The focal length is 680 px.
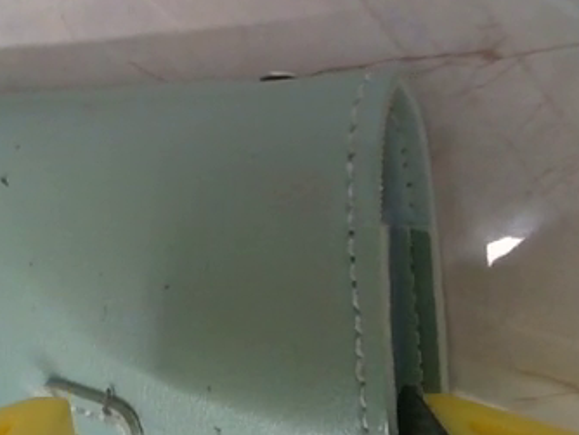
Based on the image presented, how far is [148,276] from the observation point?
94 mm

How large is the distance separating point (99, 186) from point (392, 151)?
4.1 centimetres

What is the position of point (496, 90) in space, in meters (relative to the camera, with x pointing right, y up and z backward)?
(0.024, 0.015, -0.082)

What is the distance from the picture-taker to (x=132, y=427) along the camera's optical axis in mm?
105

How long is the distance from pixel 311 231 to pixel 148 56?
0.044m

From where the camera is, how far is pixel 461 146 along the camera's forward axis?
0.087 meters

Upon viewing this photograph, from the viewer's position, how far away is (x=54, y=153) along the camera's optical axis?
0.320ft

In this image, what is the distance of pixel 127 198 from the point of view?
9.3cm

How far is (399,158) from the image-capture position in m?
0.083

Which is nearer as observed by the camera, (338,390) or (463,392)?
(338,390)

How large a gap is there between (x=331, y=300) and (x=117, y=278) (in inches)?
1.37

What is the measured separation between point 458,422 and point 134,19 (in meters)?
0.072

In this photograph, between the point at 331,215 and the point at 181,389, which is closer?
the point at 331,215

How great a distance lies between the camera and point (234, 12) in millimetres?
93

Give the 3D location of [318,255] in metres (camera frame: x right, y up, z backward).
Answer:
(0.003, -0.004, -0.079)

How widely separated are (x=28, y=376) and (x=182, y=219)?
0.173ft

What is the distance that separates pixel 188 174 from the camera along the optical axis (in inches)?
3.39

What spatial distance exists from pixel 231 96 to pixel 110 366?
0.048 metres

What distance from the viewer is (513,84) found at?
0.264 feet

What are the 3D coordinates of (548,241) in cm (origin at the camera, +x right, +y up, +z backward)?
(3.2, -0.3, -8.7)
